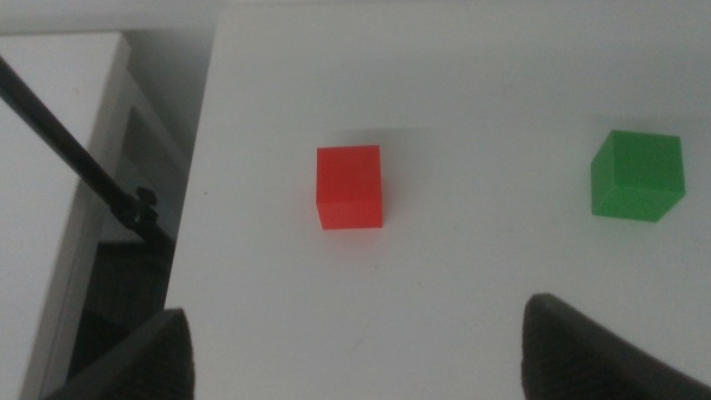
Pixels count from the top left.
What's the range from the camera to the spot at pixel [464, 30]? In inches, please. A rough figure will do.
approx. 22 inches

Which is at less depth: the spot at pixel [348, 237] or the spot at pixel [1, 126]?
the spot at pixel [348, 237]

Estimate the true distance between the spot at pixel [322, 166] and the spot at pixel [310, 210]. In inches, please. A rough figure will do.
approx. 2 inches

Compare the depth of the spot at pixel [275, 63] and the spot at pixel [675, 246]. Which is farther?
the spot at pixel [275, 63]

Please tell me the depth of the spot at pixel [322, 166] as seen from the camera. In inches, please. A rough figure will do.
approx. 17 inches

